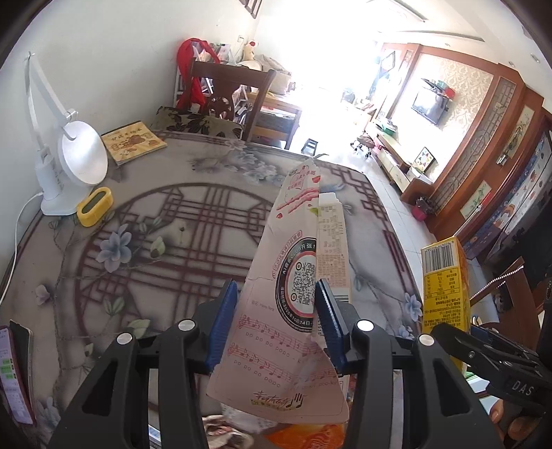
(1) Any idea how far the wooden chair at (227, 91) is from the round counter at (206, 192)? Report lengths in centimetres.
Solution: roughly 68.1 cm
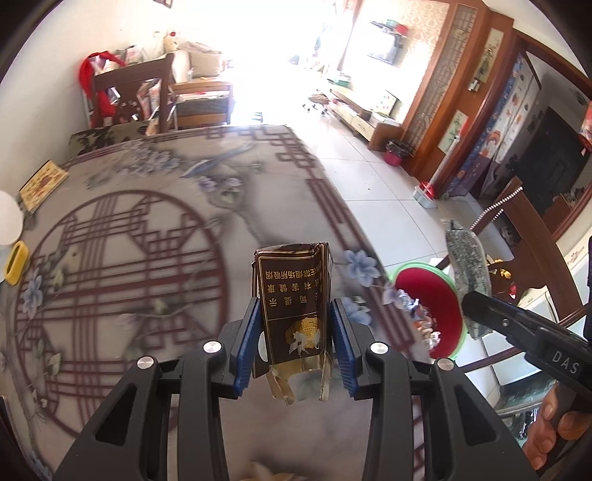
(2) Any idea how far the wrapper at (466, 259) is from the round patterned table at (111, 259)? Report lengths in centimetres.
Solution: roughly 41.3 cm
